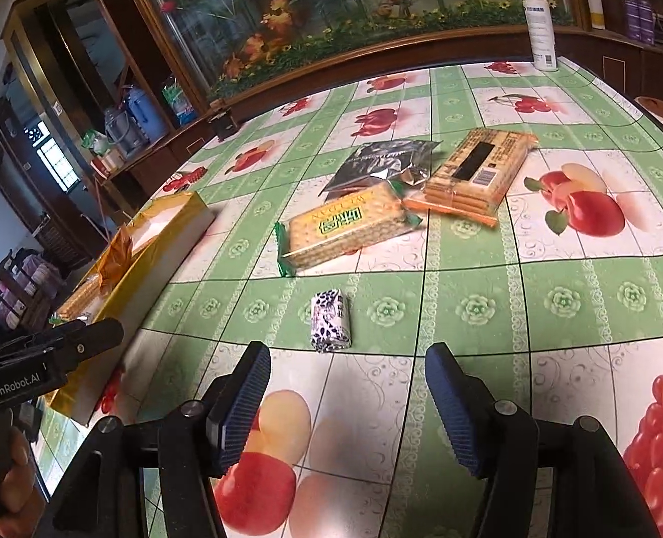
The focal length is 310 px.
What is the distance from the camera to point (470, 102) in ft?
1.08

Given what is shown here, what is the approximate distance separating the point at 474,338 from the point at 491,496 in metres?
0.11

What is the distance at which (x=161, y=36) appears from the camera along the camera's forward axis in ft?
3.33

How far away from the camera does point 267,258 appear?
0.26 meters

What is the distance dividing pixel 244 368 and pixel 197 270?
22.6 centimetres

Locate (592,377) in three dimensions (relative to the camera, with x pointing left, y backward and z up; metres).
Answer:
(-0.125, -0.102, -0.053)

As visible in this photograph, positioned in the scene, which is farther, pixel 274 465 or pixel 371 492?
pixel 274 465

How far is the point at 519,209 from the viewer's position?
0.619 ft

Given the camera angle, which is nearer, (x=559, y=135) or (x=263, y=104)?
(x=559, y=135)

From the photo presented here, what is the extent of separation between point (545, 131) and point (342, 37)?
114.9 centimetres

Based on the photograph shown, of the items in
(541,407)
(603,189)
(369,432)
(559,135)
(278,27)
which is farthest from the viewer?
(278,27)

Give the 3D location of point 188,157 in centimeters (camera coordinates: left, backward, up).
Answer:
(75.8, -143.4, 58.2)

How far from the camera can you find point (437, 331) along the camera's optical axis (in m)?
0.16

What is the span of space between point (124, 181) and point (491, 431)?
2395mm

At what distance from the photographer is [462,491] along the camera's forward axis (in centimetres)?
9.9

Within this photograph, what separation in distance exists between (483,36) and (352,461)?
1301 millimetres

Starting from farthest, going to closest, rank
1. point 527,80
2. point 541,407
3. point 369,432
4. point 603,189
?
1. point 527,80
2. point 603,189
3. point 369,432
4. point 541,407

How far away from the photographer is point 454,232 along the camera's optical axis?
200mm

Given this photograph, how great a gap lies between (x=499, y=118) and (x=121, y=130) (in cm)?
186.7

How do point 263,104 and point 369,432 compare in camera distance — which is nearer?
point 369,432

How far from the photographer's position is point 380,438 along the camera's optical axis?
13.1 centimetres

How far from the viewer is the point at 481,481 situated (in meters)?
0.10

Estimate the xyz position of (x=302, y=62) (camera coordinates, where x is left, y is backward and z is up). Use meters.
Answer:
(0.134, -1.112, 0.882)
